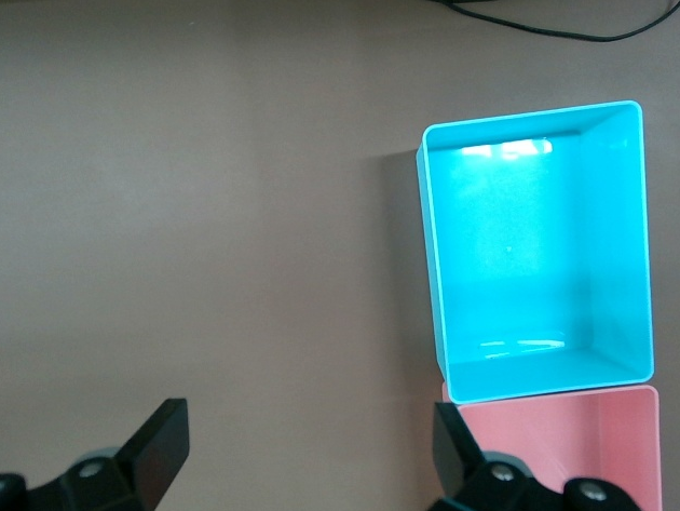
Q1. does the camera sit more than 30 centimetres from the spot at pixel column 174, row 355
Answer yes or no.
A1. Yes.

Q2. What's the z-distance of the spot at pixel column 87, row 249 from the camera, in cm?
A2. About 57 centimetres.

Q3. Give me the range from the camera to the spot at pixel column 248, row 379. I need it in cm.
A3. About 58 centimetres.

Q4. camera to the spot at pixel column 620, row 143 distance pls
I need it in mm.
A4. About 489 millimetres.

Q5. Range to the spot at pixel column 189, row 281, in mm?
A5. About 572 millimetres.

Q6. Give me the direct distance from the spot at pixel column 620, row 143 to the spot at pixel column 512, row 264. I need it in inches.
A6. About 8 inches.

